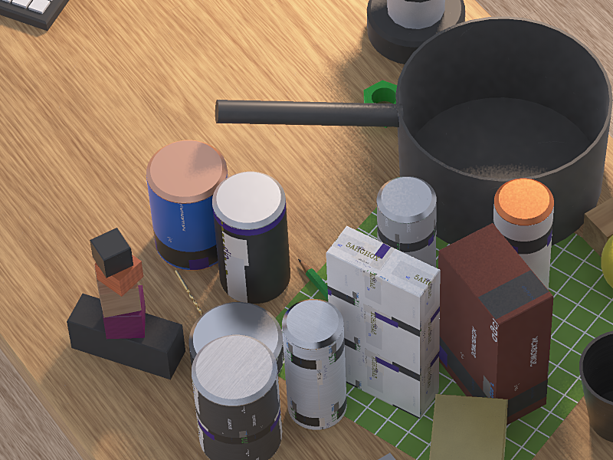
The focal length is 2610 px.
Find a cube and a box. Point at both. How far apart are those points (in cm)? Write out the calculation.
Cube: at (111, 252), depth ≈ 225.9 cm
Box: at (494, 322), depth ≈ 220.1 cm
Offset across the image ≈ 33.2 cm
Depth offset = 225.9 − 220.1 = 5.8 cm
Straight-line distance = √(offset across the image² + depth offset²) = √(33.2² + 5.8²) = 33.7 cm
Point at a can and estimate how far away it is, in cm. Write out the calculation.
Location: (237, 399)
Edges: (195, 401), (279, 395)
Apparent size = √((279 − 195)² + (401 − 395)²) = 84 px
True size ≈ 7.3 cm
Distance = focal length × true size ÷ apparent size = 2610 × 7.3 ÷ 84 = 226.8 cm
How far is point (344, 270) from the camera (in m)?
2.225
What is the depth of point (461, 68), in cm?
251.5
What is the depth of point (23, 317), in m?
2.420
